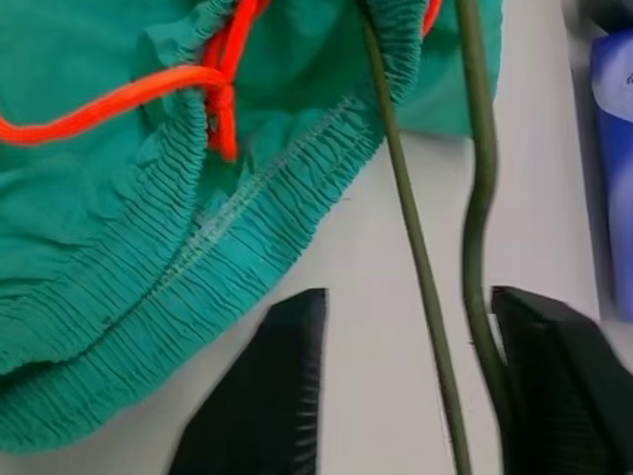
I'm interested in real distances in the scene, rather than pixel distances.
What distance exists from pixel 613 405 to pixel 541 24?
463 millimetres

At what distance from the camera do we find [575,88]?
0.471 m

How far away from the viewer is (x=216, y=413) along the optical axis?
0.066 meters

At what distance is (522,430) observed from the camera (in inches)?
3.03

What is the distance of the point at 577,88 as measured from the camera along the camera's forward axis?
47.2 cm

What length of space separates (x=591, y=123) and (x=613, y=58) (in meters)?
0.059

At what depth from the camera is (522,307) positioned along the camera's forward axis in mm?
81

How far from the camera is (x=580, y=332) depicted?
2.77 inches

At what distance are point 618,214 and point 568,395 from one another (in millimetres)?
422

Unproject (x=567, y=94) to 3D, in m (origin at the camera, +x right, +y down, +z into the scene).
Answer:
(0.216, -0.123, 0.462)

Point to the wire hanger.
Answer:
(431,282)

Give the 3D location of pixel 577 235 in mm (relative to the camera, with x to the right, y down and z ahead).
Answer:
(216, -2, 442)

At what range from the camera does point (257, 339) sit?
78 mm

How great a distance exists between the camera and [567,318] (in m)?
0.073
